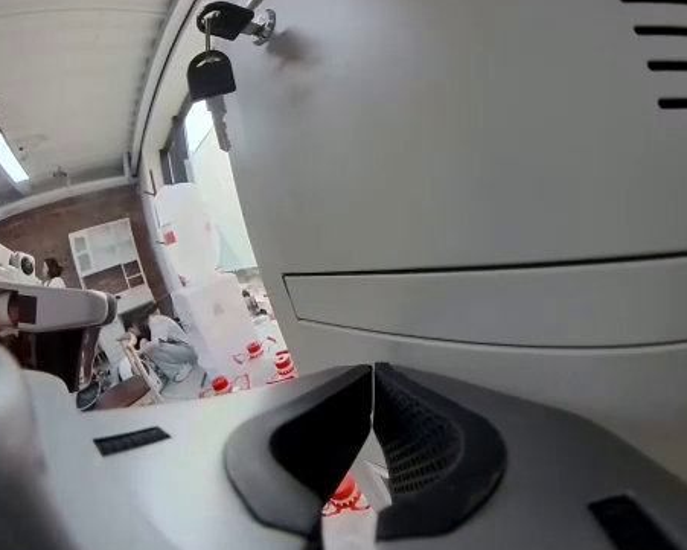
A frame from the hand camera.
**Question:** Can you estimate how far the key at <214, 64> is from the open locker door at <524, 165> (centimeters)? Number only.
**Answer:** 13.6

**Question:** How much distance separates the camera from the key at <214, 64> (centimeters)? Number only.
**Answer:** 7.8

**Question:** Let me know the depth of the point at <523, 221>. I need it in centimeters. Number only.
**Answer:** 5.4

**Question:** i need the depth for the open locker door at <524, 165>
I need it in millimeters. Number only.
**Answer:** 48

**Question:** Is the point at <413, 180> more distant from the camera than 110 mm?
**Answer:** No.

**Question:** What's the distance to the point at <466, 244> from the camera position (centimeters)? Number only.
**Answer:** 6.8

